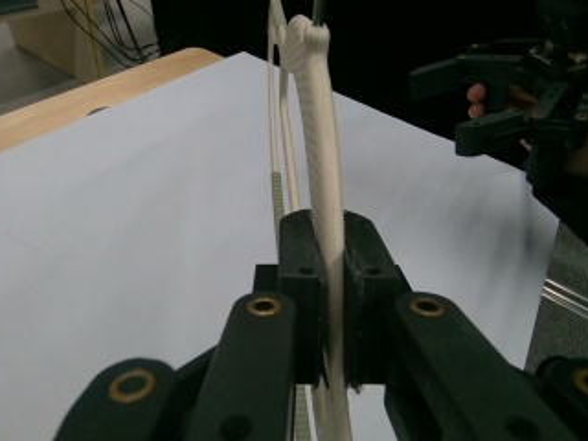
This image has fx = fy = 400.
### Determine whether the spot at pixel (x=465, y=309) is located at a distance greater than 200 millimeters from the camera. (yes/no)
yes

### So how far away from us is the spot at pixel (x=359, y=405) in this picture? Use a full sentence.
The spot at pixel (x=359, y=405) lies at roughly 267 millimeters from the camera.

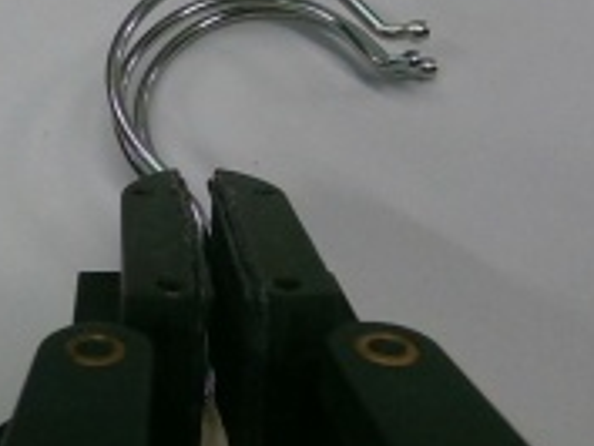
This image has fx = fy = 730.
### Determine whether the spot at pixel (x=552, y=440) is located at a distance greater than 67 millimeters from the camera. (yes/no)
yes

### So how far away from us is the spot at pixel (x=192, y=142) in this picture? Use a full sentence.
The spot at pixel (x=192, y=142) lies at roughly 127 millimeters from the camera.

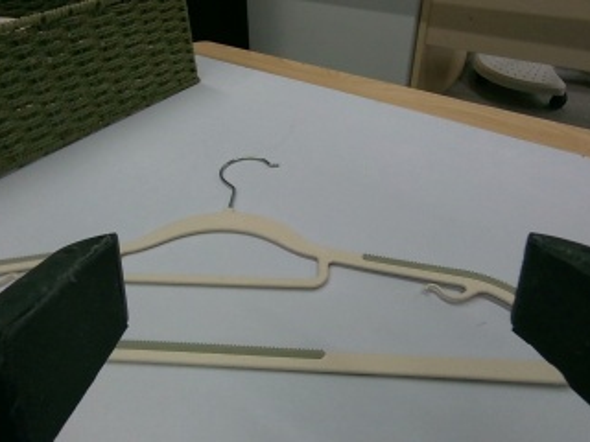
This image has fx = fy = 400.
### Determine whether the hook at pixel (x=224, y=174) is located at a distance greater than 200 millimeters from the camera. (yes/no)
yes

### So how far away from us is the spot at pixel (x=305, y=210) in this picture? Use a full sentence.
The spot at pixel (x=305, y=210) lies at roughly 314 millimeters from the camera.

